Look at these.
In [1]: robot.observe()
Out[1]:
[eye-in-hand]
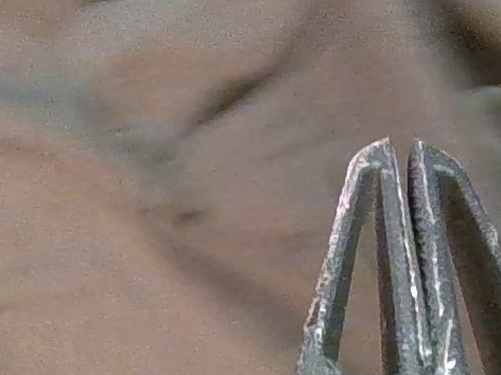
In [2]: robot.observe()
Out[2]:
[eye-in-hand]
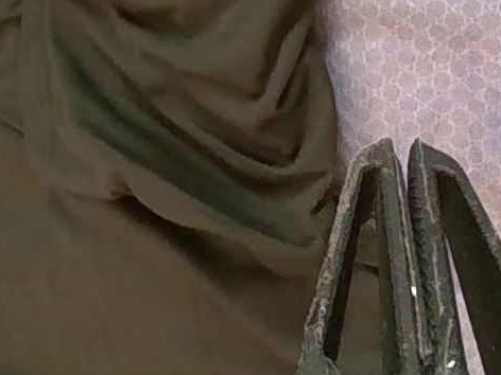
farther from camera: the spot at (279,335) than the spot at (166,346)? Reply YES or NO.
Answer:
NO
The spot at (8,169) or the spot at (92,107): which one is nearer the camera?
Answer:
Should be the spot at (92,107).
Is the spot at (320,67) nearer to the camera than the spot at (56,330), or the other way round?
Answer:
The nearer one is the spot at (320,67).
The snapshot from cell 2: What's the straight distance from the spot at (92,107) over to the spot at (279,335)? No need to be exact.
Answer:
13 centimetres or so.
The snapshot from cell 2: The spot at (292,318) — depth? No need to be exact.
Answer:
Around 29 centimetres.
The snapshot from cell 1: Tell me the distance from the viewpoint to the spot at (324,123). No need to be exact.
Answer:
I'd say 19 centimetres.
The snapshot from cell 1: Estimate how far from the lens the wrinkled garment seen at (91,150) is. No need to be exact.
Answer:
Close to 24 centimetres.
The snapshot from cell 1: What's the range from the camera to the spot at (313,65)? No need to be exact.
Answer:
I'd estimate 19 centimetres.
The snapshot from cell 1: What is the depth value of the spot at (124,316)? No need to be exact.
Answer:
Its depth is about 27 centimetres.
